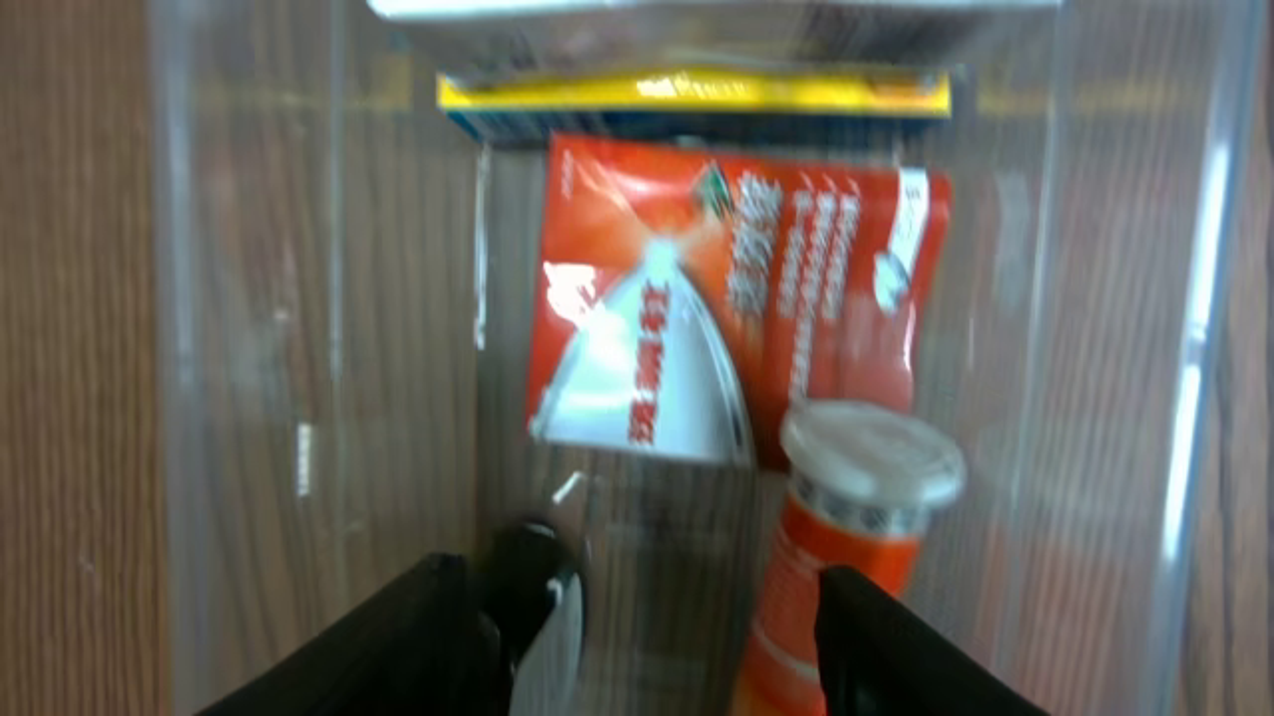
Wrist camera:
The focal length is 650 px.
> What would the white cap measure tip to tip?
roughly 3.4 centimetres
